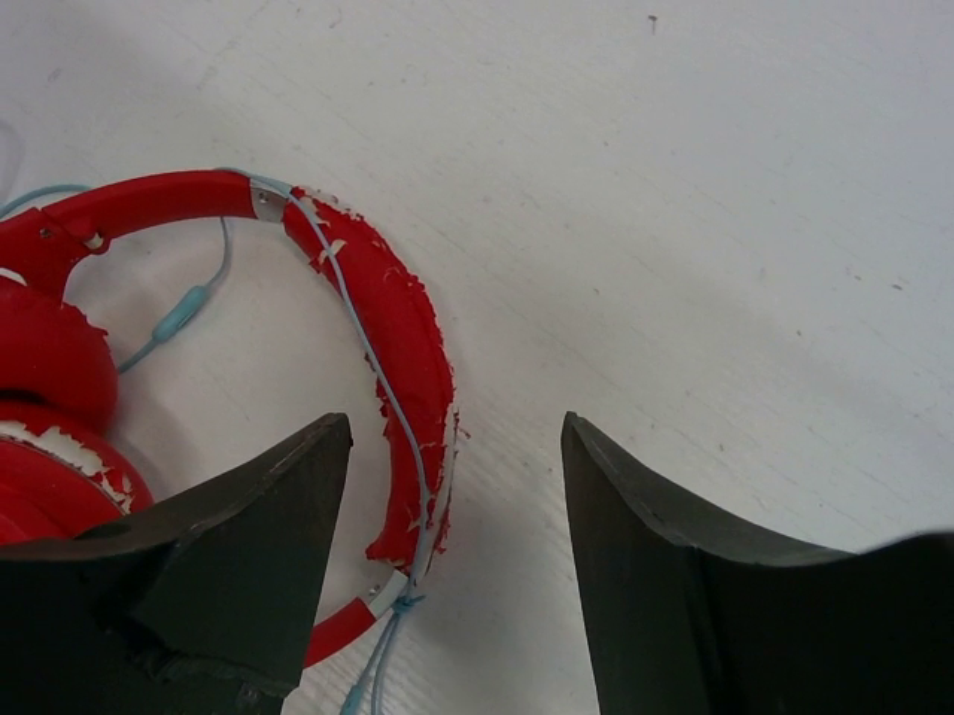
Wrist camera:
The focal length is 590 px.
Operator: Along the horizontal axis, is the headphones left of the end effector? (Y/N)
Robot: Y
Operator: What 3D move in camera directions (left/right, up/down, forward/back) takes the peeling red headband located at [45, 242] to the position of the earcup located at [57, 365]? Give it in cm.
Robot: right 1.9, down 4.0, back 2.0
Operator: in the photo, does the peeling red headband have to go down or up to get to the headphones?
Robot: down
